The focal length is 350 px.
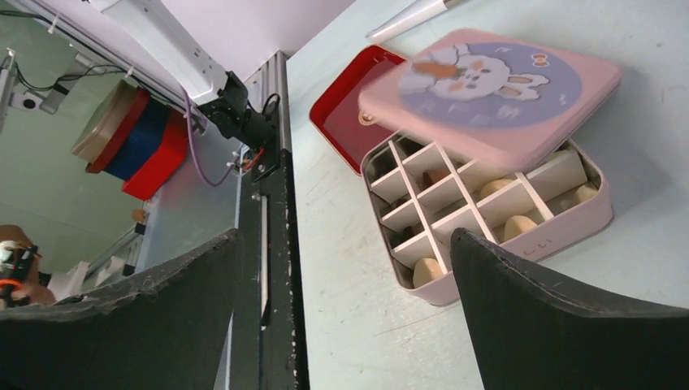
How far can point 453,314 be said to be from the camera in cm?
32.7

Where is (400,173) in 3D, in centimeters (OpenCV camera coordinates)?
(5.8, -2.4, 38.2)

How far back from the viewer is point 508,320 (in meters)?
0.10

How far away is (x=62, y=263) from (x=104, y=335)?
2.05 m

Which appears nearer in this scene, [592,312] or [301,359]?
[592,312]

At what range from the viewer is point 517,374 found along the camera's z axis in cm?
9.2

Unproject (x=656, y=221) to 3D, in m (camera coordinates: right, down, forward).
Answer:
(0.235, 0.020, 0.263)

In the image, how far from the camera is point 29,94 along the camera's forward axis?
841 millimetres

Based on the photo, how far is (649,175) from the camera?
27.9cm

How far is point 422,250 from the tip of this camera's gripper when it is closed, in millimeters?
204

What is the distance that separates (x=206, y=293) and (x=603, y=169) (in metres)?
0.33

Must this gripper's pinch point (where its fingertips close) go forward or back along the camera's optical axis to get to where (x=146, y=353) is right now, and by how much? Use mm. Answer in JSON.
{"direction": "back", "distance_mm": 71}

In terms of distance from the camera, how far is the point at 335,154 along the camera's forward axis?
0.55m

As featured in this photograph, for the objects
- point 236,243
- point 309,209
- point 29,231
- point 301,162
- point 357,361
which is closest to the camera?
point 236,243

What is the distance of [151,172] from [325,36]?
1.952ft

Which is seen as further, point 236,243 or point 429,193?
point 429,193

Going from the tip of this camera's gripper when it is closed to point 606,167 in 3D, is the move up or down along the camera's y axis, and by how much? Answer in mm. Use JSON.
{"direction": "up", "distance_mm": 42}

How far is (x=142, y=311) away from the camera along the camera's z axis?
7.7cm

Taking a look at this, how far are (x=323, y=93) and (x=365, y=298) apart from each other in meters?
0.37

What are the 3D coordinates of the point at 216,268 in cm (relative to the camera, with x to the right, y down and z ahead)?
(-4.5, 2.5, 12.0)

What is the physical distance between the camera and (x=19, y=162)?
1.32 metres

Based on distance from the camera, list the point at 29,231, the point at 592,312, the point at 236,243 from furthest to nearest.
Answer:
the point at 29,231
the point at 236,243
the point at 592,312

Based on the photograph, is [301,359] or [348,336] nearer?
[348,336]

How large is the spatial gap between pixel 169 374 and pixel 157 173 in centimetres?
99.8

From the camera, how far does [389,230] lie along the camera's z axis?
36.8 cm

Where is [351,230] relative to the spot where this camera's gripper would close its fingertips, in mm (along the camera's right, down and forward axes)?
(6, 27, 307)

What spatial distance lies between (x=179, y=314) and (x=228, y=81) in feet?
1.90
